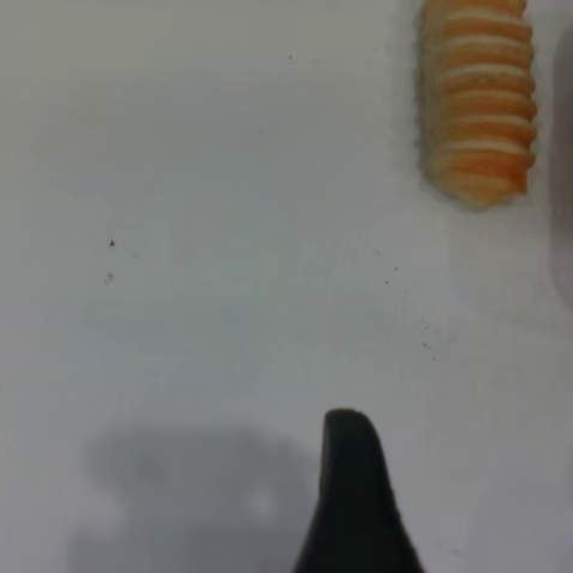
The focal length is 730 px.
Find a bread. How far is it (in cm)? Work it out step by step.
Location: (476, 102)
Endpoints: (418, 104), (535, 104)
Span in the image = 535 - 418 = 117 px
True span: about 6.8 cm
Distance = focal length * true span / span in the image = 730 * 6.8 / 117 = 42.4 cm
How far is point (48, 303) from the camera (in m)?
0.433
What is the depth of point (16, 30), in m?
0.470
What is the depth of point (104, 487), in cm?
41.0
